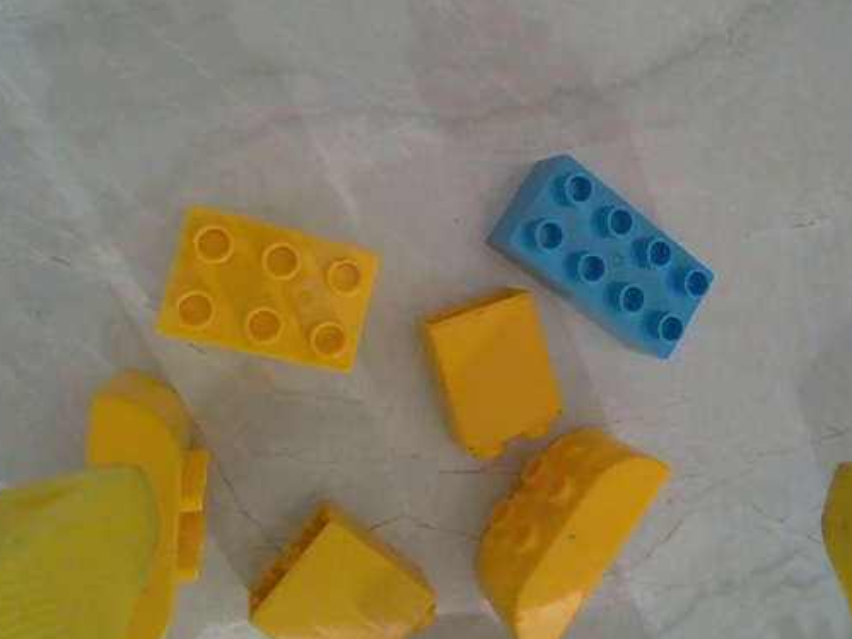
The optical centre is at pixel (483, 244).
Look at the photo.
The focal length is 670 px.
If the gripper had to move its fingertip point to the yellow legos, what x, y, z displacement in centimeters along the camera axes (x right, y down, z forward) would that be?
(-5.3, -2.5, 7.2)
